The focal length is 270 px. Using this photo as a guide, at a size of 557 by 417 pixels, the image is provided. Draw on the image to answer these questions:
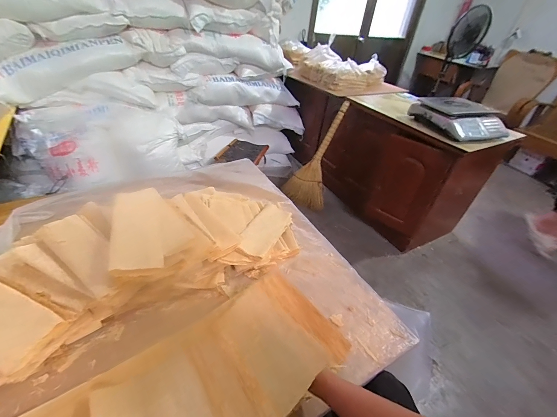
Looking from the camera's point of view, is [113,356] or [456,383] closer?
[113,356]

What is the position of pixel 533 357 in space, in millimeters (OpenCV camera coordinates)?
(1122, 654, 1180)

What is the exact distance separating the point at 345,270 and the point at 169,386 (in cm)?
53.7

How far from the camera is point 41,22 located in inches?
47.88

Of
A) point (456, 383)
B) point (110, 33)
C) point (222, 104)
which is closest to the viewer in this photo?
point (456, 383)

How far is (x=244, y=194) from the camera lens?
1099 mm

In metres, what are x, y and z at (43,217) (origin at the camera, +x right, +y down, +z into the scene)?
(-0.714, 0.027, 0.817)

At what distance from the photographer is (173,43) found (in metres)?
1.521

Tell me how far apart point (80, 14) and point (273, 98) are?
1165 millimetres

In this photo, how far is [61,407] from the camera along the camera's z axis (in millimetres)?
492

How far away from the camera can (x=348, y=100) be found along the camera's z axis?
5.246 ft

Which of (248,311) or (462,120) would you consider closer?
(248,311)

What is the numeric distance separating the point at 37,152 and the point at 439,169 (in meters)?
1.978

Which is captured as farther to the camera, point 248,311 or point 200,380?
point 248,311

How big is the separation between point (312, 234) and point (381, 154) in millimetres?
861

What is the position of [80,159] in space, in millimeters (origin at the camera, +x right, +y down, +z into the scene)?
(-991, -244, 1347)

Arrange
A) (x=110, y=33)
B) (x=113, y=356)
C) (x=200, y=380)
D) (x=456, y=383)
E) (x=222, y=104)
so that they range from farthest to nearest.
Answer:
(x=222, y=104) > (x=110, y=33) > (x=456, y=383) > (x=113, y=356) > (x=200, y=380)

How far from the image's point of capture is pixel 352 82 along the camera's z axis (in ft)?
5.613

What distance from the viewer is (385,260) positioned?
1.496m

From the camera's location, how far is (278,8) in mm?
1706

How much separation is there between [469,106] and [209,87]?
1.454m

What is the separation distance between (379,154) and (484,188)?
1093 mm

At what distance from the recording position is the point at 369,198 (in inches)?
69.19
